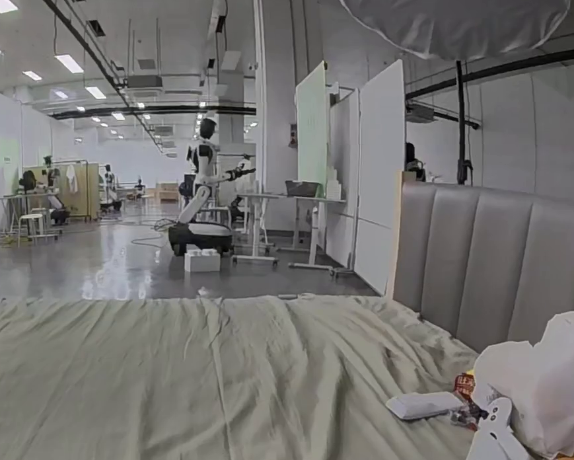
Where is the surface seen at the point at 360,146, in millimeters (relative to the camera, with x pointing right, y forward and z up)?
(707, 3499, 771)

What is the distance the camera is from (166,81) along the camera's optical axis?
23.827 feet

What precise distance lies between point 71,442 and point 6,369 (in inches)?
10.08

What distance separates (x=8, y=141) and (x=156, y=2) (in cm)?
395.4

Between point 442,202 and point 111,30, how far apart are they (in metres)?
7.866

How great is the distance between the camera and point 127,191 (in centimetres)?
667.0

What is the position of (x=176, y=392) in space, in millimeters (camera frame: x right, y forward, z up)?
(-158, 509, -244)

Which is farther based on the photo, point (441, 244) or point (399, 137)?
point (399, 137)

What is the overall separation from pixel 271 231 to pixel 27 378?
5.107 metres

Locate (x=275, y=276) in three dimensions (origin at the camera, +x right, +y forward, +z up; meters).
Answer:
(-0.107, 3.500, -0.426)

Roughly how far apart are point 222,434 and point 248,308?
52.3 cm

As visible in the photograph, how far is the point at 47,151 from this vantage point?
6.354 meters

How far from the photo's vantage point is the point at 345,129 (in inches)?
153.94

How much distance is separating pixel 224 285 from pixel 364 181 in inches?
61.40

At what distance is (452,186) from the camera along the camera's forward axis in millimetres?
946

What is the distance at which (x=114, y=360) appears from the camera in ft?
1.894

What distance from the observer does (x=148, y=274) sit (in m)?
3.314

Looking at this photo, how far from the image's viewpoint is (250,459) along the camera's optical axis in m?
0.386

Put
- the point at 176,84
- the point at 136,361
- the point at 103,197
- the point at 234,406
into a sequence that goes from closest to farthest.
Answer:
1. the point at 234,406
2. the point at 136,361
3. the point at 103,197
4. the point at 176,84

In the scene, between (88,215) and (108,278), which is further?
(88,215)

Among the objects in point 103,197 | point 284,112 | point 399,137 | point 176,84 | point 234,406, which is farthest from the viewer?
point 176,84

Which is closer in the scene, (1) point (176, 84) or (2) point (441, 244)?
(2) point (441, 244)

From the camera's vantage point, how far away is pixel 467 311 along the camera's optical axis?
82.4 centimetres
